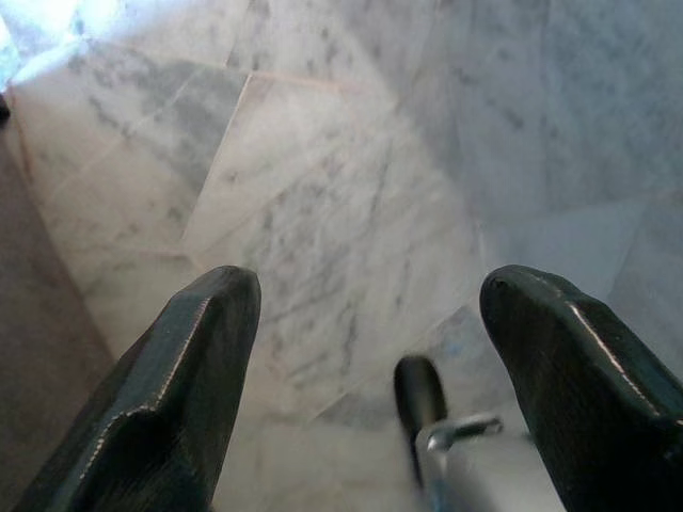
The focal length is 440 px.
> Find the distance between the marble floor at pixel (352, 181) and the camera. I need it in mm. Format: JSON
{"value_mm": 689}
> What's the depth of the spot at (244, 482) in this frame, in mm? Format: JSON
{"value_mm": 650}
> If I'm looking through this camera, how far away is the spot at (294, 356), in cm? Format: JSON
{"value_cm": 66.6}
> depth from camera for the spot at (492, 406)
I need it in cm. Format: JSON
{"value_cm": 63.3}
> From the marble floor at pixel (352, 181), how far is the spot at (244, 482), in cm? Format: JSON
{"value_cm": 49.0}
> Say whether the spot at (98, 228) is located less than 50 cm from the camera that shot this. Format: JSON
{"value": false}
